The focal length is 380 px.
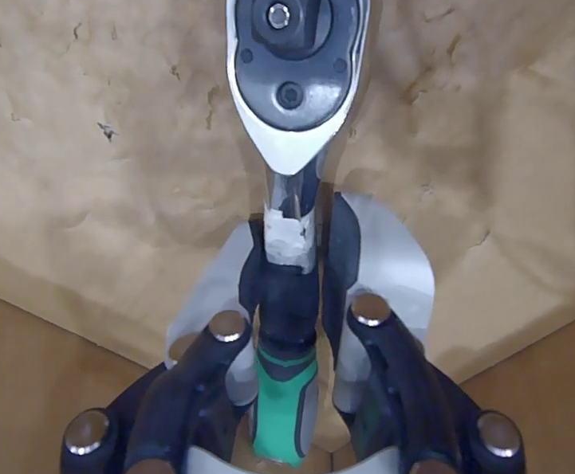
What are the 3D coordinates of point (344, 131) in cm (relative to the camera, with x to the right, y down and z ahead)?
(1.6, -2.9, 10.6)

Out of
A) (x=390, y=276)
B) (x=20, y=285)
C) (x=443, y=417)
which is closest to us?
(x=443, y=417)

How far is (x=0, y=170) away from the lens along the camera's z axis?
0.397ft

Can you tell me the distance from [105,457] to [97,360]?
0.115 meters

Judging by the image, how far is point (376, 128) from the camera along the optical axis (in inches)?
4.12

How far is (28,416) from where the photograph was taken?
14.2cm

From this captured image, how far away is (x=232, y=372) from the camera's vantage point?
0.082 m

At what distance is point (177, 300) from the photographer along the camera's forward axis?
0.152 m

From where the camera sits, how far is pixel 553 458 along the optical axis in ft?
0.427

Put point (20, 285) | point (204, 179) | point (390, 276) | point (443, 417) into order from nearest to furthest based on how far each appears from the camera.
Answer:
point (443, 417) → point (390, 276) → point (204, 179) → point (20, 285)

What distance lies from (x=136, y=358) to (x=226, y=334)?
11.2 cm

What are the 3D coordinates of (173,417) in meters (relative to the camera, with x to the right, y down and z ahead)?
(-0.019, 0.031, 0.068)

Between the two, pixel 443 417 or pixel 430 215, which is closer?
pixel 443 417

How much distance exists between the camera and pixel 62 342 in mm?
164

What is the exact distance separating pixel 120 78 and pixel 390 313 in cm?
9.1

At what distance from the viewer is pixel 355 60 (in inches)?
2.99

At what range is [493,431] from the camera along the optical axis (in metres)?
0.066

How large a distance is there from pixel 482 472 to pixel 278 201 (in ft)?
0.232

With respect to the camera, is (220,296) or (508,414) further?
(508,414)

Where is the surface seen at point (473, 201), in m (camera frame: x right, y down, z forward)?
(0.058, -0.010, 0.117)

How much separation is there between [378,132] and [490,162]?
0.035 metres

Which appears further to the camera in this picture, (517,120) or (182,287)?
(182,287)

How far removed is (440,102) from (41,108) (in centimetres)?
11.1
